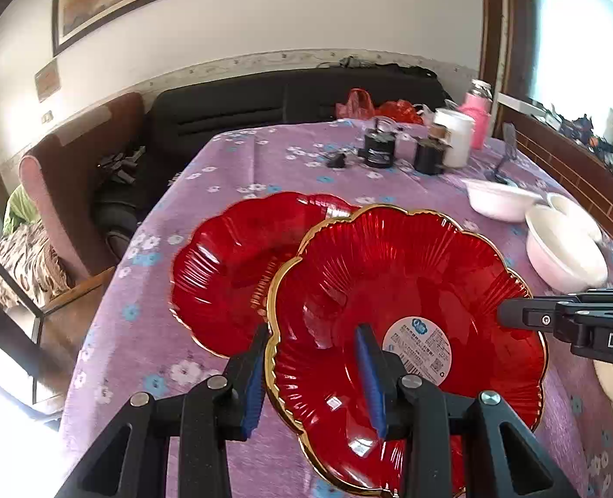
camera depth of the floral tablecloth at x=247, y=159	0.50 meters
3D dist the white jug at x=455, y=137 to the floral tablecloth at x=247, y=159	0.41 meters
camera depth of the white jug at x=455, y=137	0.43 meters
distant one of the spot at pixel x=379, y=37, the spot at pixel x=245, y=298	the spot at pixel x=379, y=37
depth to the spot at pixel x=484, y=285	0.14 meters
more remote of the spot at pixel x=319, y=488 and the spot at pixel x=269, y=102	the spot at pixel x=269, y=102
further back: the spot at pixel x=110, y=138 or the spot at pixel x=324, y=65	the spot at pixel x=324, y=65
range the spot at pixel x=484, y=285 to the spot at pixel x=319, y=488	0.17 meters
